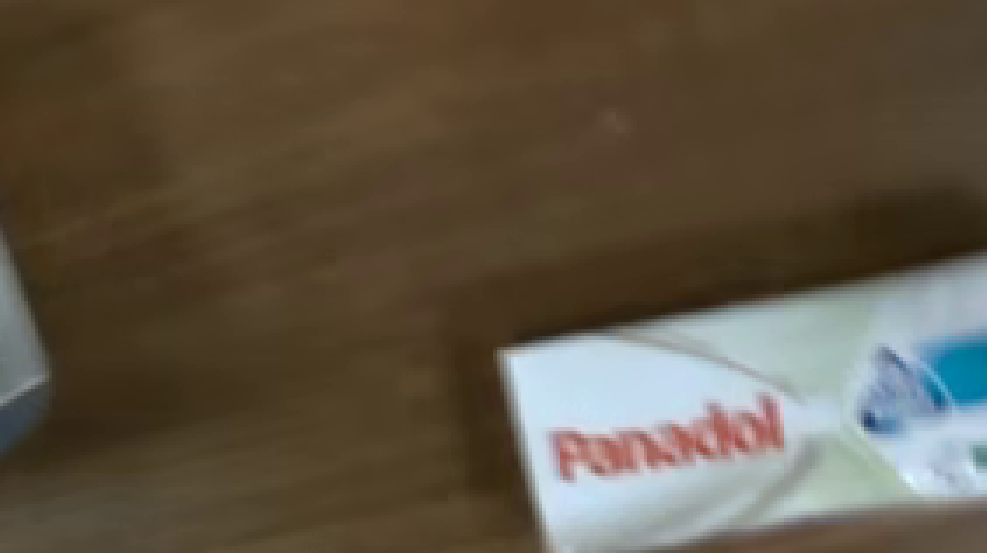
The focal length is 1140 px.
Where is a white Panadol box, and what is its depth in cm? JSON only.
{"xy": [824, 400], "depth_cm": 23.4}
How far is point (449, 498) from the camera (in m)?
0.280
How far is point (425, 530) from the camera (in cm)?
28.2
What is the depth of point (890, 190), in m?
0.253
